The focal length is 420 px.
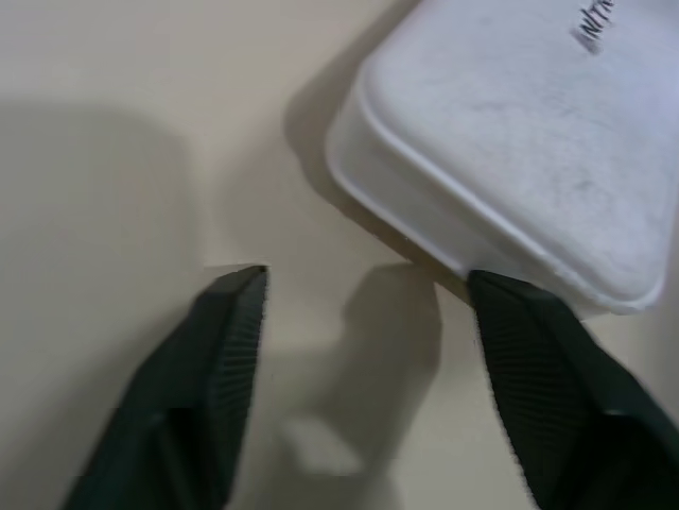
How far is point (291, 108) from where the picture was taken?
12.0 centimetres

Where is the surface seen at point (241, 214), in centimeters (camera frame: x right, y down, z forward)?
(-2.5, -1.1, 10.6)

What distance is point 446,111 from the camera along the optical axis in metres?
0.086

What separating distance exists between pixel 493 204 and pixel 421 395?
0.165ft

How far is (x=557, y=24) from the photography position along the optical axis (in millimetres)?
108

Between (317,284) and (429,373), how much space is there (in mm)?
36

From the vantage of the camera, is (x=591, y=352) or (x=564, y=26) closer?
(x=591, y=352)

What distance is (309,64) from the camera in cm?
12.7

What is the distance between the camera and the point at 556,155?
0.091m

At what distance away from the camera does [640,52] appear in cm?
11.4

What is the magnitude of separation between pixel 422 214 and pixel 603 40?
0.237 feet

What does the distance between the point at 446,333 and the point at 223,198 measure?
68mm

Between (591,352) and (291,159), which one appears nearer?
(591,352)

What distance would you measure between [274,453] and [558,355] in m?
0.060

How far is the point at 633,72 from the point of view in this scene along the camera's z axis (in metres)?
0.110

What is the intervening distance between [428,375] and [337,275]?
34 mm

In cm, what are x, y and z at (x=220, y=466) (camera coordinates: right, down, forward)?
(-1.9, 3.3, 6.5)

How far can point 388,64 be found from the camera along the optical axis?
0.283 feet

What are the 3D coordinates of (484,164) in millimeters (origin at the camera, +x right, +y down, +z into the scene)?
(29, -19, 84)

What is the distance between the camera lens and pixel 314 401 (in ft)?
0.315

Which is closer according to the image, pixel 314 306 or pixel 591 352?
pixel 591 352
